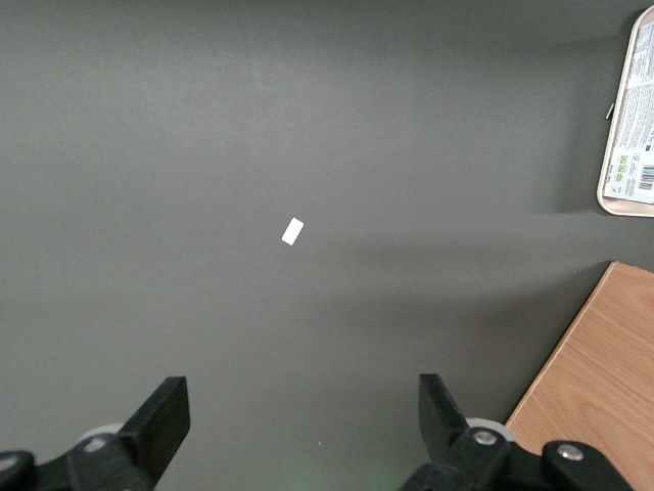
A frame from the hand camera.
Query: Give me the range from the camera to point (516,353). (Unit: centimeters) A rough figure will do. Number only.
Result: 63
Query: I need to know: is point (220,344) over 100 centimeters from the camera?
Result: no
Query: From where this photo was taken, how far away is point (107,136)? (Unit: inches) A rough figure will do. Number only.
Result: 21
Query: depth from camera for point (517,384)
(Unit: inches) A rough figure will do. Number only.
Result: 25
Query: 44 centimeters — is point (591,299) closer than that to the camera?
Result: no
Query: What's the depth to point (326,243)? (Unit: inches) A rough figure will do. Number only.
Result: 23
